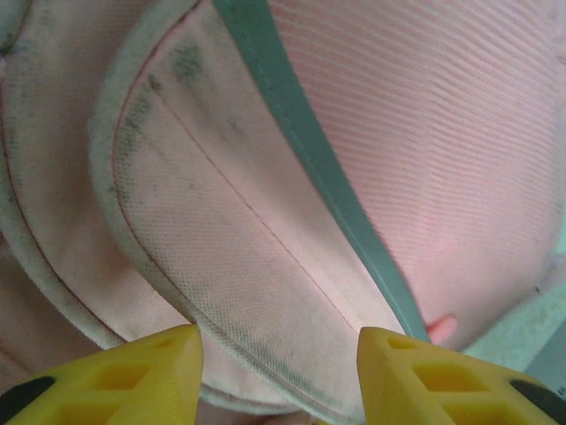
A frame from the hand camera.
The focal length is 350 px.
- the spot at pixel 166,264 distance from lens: 3.6 inches
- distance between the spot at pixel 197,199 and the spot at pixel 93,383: 1.9 inches
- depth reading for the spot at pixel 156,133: 3.4 inches
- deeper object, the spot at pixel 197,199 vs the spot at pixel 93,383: The spot at pixel 197,199
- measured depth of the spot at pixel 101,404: 2.3 inches
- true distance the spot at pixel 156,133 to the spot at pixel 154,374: 2.2 inches
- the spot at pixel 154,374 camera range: 2.6 inches
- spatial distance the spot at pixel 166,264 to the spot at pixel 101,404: 1.5 inches
